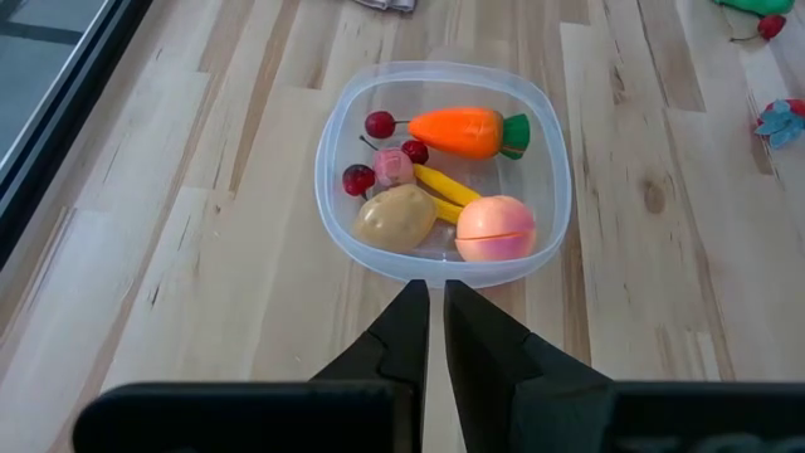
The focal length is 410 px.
Ranking the objects by how close they appear to the image's bottom edge, closest first, does the tan potato rank above the tupperware?
yes
If this picture were rotated 90 degrees counterclockwise, which of the tan potato or the carrot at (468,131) would be further left?
the carrot
Would a sleeve tailored to the tupperware be too loose on the tan potato?
yes
